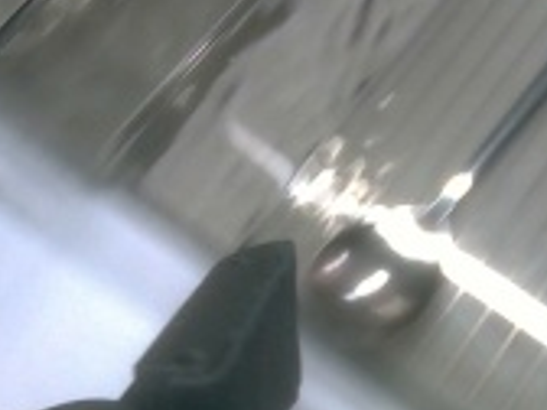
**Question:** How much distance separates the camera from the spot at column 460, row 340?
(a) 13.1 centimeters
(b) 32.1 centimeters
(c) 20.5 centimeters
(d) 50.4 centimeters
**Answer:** c

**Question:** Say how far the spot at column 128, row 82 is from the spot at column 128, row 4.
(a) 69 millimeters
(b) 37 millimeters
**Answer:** b

